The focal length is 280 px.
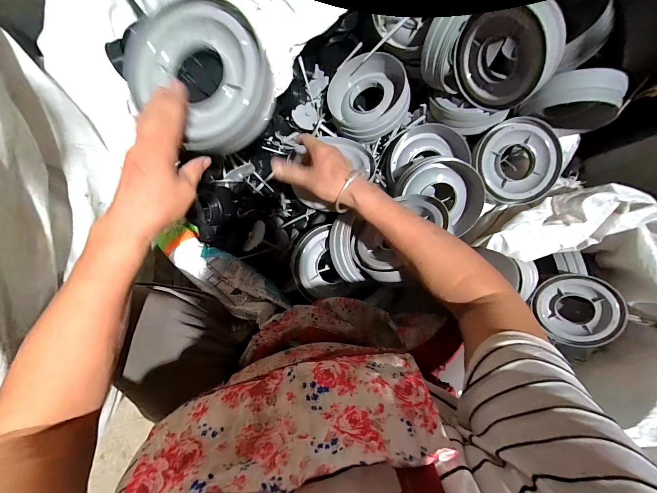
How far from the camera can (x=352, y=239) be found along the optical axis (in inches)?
20.02

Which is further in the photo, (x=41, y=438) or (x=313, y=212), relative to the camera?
(x=313, y=212)

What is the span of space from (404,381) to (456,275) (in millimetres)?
128

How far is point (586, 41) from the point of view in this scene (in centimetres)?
47.9

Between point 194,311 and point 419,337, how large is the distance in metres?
0.32

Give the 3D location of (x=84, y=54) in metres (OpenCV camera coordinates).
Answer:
(-0.439, -0.346, 0.509)

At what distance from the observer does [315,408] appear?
235 mm

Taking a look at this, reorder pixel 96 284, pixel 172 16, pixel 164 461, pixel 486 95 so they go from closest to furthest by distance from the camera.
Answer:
pixel 164 461, pixel 96 284, pixel 172 16, pixel 486 95

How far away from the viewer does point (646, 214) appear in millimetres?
529

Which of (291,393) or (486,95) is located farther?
(486,95)

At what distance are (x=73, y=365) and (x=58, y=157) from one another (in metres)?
0.36

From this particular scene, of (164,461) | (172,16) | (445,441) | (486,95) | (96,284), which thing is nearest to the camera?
(445,441)

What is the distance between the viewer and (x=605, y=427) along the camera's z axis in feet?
0.54

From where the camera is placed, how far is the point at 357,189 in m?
0.35

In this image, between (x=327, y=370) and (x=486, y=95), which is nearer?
(x=327, y=370)

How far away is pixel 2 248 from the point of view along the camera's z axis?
30.2 cm

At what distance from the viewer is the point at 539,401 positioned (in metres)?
0.18

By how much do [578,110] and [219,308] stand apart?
793 millimetres

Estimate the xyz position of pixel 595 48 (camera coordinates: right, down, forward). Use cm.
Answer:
(46.0, -34.1, 48.7)

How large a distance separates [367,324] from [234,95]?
37.3 centimetres

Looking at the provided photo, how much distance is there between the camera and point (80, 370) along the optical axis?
0.819ft

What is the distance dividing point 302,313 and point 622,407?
81.6 cm

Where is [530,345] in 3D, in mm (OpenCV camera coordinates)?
(172, 84, 240)
